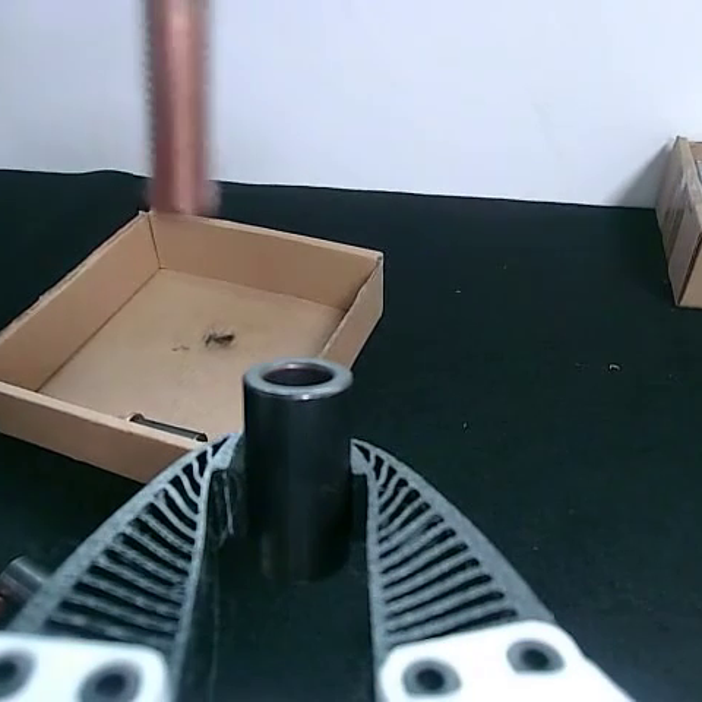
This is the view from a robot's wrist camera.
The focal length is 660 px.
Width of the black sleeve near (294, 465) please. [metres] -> 0.019m
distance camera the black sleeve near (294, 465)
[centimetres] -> 11.5cm
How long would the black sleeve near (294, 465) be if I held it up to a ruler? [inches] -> 1.6in
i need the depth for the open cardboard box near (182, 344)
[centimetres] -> 37.5cm
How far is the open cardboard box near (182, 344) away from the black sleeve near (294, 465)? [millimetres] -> 273mm
